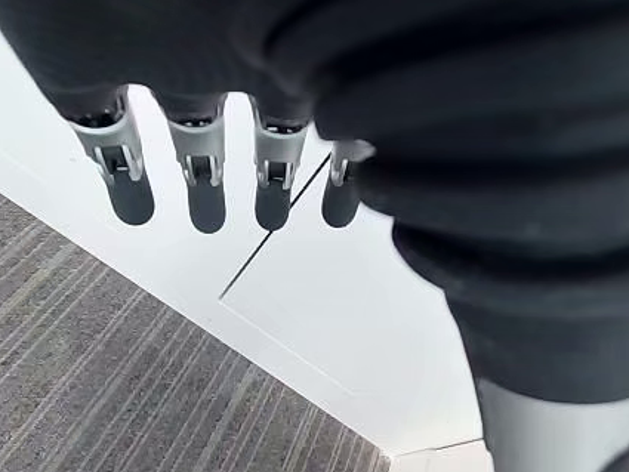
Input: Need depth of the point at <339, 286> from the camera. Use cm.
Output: 45.1 centimeters
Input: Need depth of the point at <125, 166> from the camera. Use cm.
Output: 13.8 centimeters
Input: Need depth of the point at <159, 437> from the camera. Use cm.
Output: 56.5 centimeters
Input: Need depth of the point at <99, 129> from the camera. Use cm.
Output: 12.3 centimeters
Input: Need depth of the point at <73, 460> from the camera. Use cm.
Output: 51.1 centimeters
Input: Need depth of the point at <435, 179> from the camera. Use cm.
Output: 6.6 centimeters
